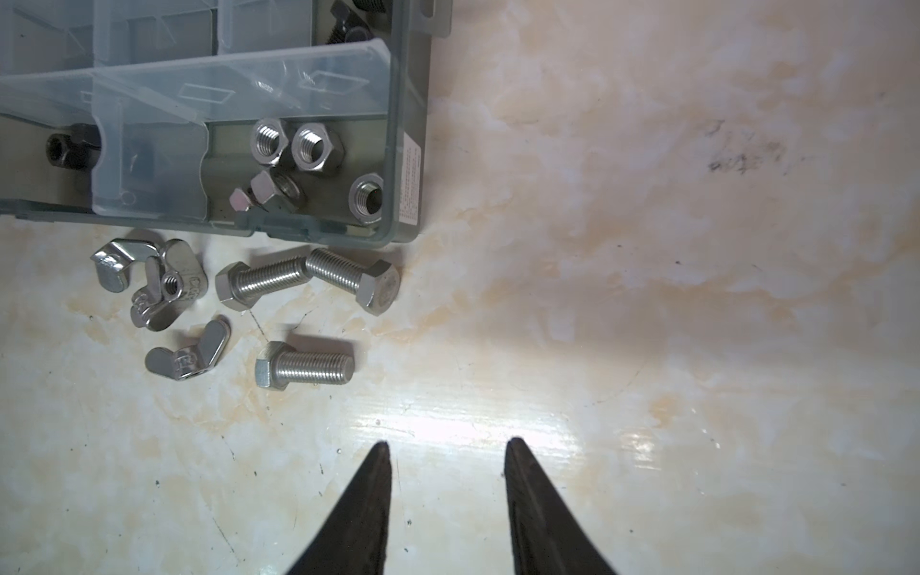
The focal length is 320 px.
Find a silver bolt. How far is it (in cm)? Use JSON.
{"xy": [282, 364], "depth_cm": 18.1}
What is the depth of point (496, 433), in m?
0.169
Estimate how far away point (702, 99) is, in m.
0.141
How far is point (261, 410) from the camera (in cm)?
20.7
